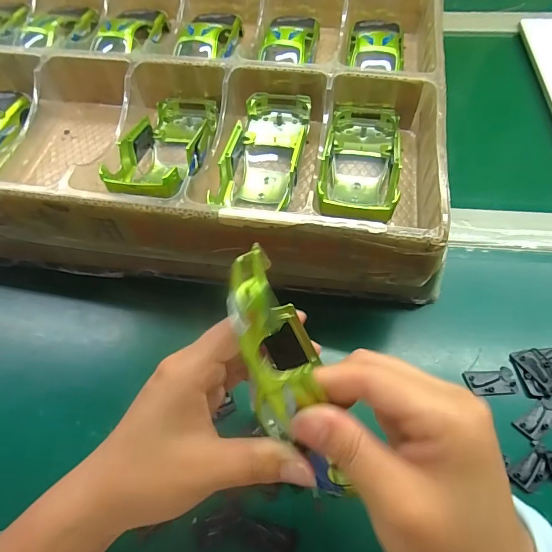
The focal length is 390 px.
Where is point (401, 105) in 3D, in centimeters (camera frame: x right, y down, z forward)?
(10.2, -13.8, 31.8)

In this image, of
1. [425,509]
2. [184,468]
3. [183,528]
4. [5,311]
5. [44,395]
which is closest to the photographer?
[425,509]

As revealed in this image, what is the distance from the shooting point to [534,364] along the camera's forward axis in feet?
0.92

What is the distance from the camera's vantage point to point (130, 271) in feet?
1.08

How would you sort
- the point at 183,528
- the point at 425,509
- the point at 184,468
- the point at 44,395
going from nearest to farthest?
the point at 425,509 < the point at 184,468 < the point at 183,528 < the point at 44,395

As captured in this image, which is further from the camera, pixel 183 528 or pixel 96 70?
pixel 96 70

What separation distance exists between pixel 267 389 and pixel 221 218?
0.12m

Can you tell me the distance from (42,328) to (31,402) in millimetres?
59

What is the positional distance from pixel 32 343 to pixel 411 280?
289mm

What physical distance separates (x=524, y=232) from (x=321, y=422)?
0.29 metres

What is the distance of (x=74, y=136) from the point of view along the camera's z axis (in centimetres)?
35.0

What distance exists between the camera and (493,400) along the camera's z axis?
0.911 ft

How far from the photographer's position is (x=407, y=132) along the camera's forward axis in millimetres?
334

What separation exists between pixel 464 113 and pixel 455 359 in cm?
29.3

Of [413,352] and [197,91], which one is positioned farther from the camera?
[197,91]

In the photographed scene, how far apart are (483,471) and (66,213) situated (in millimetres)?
272

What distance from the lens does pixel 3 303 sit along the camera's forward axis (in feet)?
1.08

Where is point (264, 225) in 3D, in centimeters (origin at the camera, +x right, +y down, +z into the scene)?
(-0.7, -3.0, 23.8)

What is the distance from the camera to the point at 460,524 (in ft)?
0.44

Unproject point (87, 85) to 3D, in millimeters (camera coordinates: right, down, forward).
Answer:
(-171, -172, 354)

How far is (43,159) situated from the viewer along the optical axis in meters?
0.33

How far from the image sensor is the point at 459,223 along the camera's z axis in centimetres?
35.3

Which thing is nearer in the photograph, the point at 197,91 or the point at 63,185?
the point at 63,185
